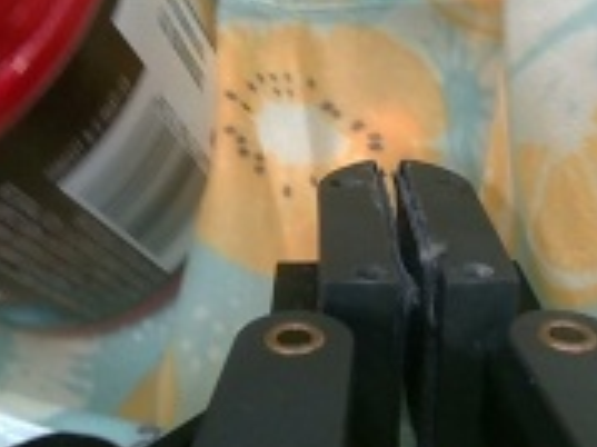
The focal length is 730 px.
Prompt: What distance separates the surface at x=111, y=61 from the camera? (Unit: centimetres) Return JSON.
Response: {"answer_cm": 8.6}

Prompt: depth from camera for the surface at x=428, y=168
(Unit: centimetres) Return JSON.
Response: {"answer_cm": 10.0}

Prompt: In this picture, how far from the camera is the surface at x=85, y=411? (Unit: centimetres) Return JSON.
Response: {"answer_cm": 11.0}

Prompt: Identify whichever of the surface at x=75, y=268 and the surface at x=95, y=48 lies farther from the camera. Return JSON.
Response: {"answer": "surface at x=75, y=268"}

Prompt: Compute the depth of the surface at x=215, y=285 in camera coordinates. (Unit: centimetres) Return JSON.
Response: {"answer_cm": 10.4}

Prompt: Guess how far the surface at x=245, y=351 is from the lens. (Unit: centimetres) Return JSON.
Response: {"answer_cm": 7.1}

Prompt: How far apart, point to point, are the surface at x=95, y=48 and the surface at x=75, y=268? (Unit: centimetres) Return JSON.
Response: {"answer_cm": 3.5}

